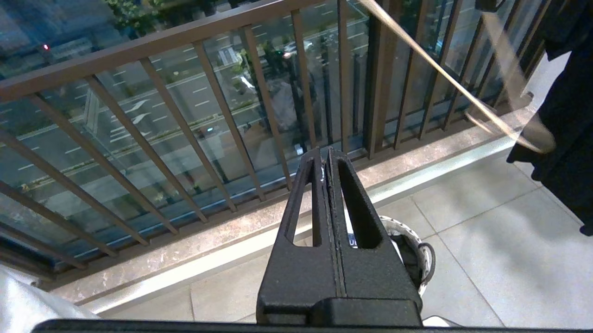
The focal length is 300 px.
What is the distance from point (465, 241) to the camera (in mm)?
1331

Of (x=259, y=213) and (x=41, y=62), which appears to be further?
(x=259, y=213)

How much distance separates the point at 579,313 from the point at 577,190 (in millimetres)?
691

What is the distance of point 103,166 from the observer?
882mm

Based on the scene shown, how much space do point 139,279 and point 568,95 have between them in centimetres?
151.1

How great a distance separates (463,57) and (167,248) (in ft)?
4.465

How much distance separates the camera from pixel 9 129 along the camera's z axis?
729 mm

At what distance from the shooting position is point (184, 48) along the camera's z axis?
731mm

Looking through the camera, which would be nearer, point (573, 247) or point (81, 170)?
point (81, 170)

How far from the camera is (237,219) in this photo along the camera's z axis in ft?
4.188

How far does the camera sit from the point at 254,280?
1.356m

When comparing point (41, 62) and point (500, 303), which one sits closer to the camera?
point (41, 62)

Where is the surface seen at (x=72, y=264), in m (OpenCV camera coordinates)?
(-0.851, 0.363, 1.122)

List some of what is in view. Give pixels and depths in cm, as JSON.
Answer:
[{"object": "laundry basket", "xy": [419, 247], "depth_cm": 105.4}, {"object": "stone ledge", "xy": [195, 239], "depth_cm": 123.9}, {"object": "railing", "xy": [138, 46], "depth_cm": 68.2}]

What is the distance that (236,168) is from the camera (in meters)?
1.104

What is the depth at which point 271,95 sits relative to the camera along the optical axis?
0.921 m

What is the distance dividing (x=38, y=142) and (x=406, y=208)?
53.98 inches

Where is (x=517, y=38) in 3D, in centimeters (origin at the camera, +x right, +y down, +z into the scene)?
(80.9, -48.2, 110.3)
